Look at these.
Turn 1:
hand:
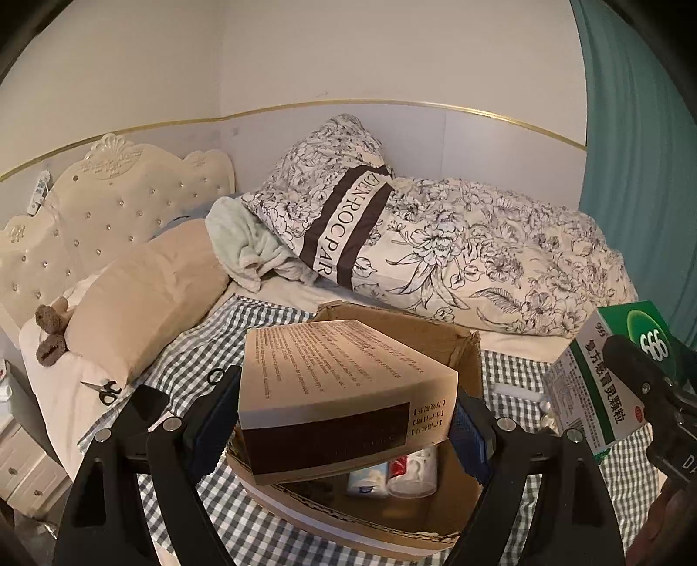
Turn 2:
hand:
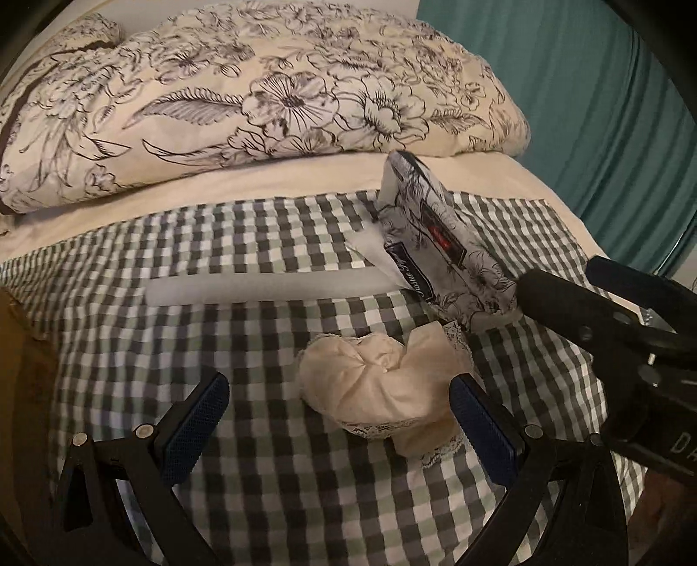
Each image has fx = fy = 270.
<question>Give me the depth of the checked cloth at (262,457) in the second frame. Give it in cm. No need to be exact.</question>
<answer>11 cm, roughly.</answer>
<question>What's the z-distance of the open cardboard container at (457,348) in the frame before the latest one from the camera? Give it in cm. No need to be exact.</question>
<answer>Roughly 35 cm.</answer>
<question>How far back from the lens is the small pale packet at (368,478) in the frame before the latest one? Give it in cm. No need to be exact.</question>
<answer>It's 28 cm away.</answer>
